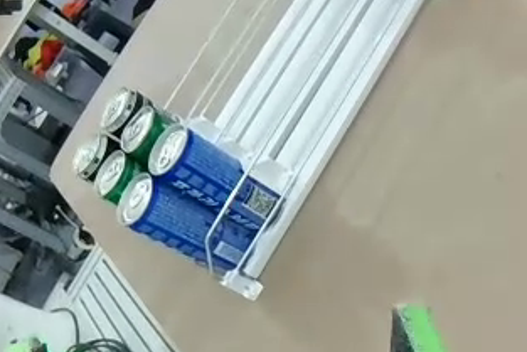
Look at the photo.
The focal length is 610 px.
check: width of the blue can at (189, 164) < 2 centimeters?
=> No.
